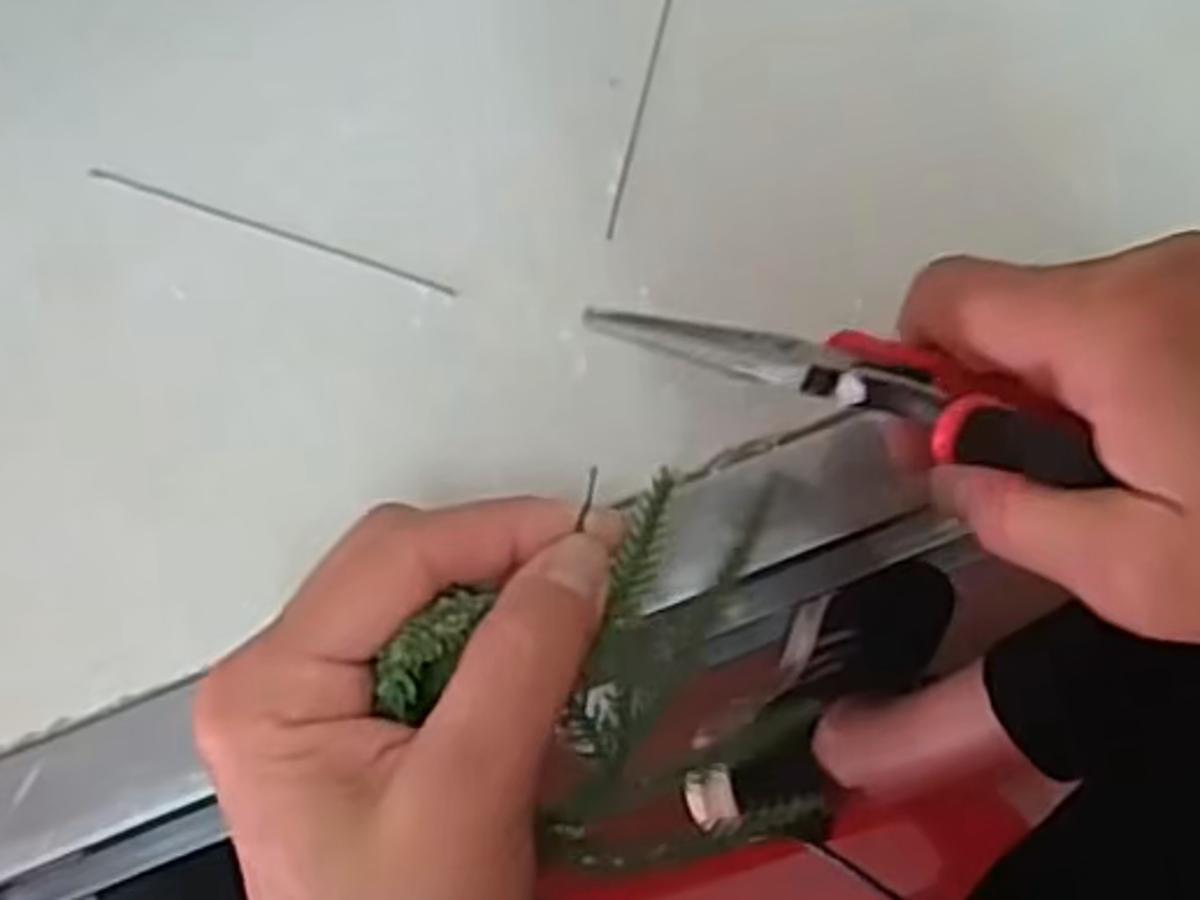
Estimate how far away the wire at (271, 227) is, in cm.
35.6
